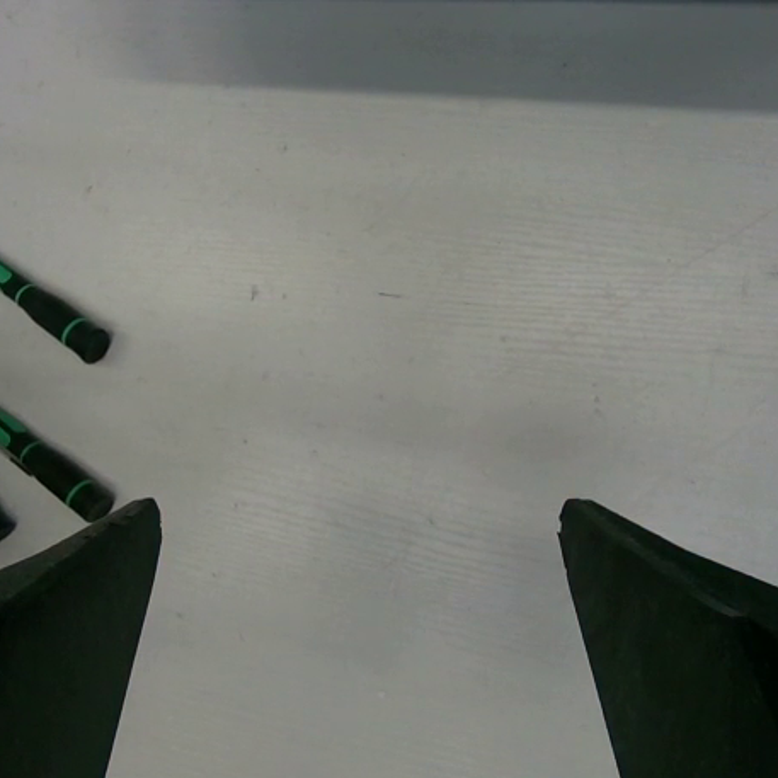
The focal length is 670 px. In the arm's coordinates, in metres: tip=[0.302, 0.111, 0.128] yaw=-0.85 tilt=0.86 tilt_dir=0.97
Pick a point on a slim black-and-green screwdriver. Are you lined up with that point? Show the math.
Slim black-and-green screwdriver: at (91, 341)
Spot straight below the gripper: (448, 463)
Gap right in the image ≈ -0.164 m
Gap up in the image ≈ 0.055 m
Image right, in the arm's axes = (cos(yaw), sin(yaw)) = (cos(-0.85), sin(-0.85)) = (0.660, -0.751)
Image up, in the arm's axes = (-sin(yaw), cos(yaw)) = (0.751, 0.660)
Move = gap right × image right + gap up × image up = -0.164 × (0.660, -0.751) + 0.055 × (0.751, 0.660) = (-0.067, 0.159) m
Goal = tip + move = (0.302, 0.111) + (-0.067, 0.159) = (0.235, 0.270) m
Distance to move = √((-0.067)² + 0.159²) = 0.173 m
Lined up (within 0.02 m)? 0.173 ≥ 0.02, so no
